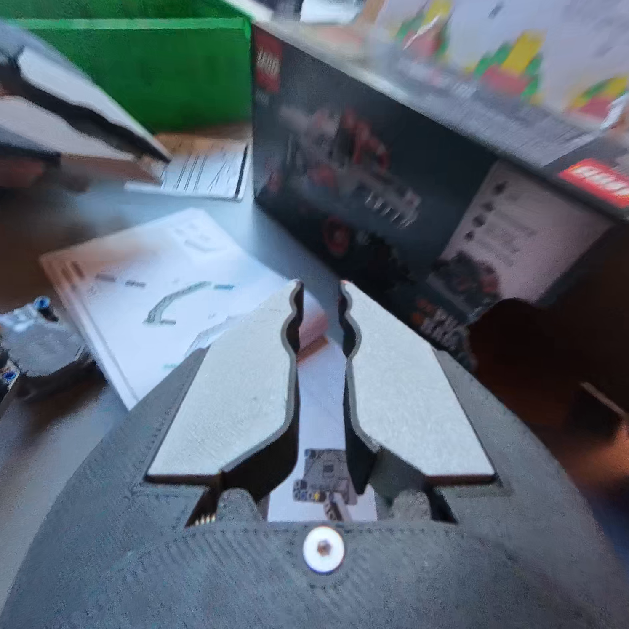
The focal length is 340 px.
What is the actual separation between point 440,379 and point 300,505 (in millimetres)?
130

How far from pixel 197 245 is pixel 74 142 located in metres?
0.103

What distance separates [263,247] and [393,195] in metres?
0.134

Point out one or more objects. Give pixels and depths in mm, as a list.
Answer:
- green bin [137,52]: 329 mm

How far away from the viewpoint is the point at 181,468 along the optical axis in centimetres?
6.5

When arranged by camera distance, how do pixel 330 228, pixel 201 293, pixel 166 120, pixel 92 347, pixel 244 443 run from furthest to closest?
pixel 166 120
pixel 330 228
pixel 201 293
pixel 92 347
pixel 244 443

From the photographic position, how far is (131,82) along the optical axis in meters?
0.345

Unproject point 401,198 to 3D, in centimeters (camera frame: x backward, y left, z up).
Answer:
(-20.5, -5.3, 7.0)

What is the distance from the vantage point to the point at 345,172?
0.230m

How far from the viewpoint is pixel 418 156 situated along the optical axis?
0.605 ft

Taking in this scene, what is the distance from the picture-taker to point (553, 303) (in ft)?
0.535

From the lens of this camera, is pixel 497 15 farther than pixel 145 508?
Yes

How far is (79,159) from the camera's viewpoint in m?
0.232

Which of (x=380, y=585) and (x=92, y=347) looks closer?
(x=380, y=585)

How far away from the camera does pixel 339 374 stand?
229 millimetres

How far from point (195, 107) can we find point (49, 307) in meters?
0.310

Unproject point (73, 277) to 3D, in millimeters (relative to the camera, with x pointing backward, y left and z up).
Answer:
(-254, 177, 27)

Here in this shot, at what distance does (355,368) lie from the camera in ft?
0.290
